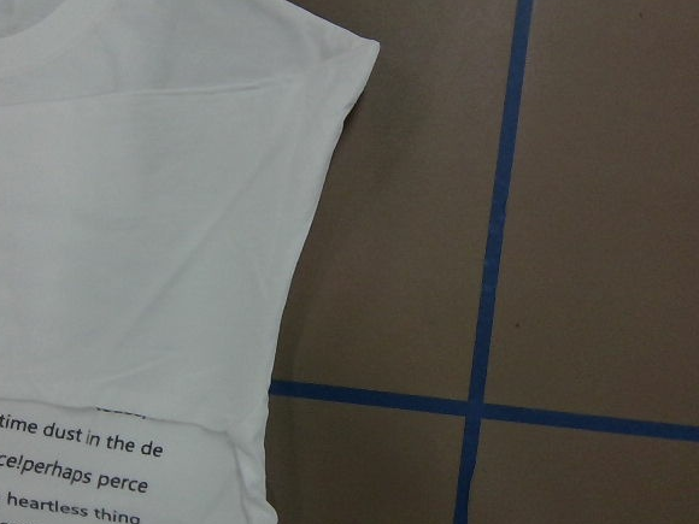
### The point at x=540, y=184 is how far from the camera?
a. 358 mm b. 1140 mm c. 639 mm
a. 358 mm

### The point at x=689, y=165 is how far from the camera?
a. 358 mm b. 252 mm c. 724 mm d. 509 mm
a. 358 mm

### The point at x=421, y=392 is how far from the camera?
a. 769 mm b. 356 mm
b. 356 mm

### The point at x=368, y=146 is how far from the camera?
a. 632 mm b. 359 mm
b. 359 mm

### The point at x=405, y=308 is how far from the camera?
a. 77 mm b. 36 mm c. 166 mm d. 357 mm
d. 357 mm

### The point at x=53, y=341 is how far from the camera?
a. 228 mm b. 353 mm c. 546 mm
b. 353 mm

